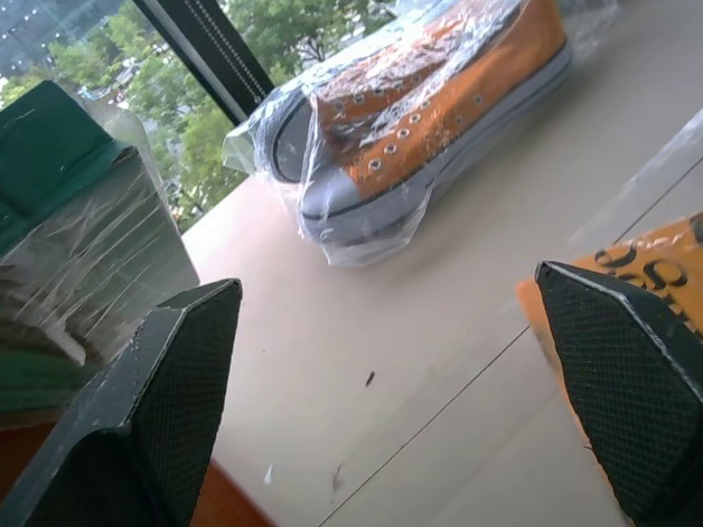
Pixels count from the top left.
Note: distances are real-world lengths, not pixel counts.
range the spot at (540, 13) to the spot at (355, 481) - 0.294 m
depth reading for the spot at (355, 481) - 0.217 m
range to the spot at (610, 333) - 0.074 m
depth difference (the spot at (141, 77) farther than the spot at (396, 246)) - 0.549 m
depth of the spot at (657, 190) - 0.228 m
